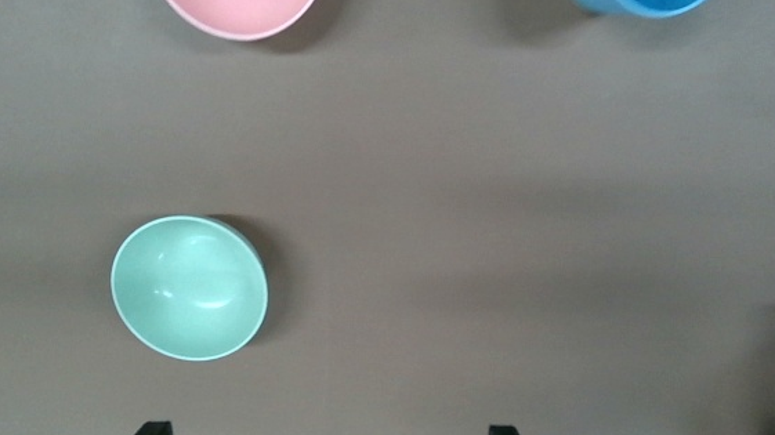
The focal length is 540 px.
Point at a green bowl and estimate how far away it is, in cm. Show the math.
Pixel: (188, 281)
Edges: (112, 287), (267, 287)
Size in pixels = 267 − 112 = 155 px
Real size ≈ 13.5 cm
Depth = focal length × real size ÷ size in pixels = 540 × 13.5 ÷ 155 = 47.0 cm
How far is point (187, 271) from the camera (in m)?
0.512
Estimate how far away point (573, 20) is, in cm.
44.5
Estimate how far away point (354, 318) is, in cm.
52.9
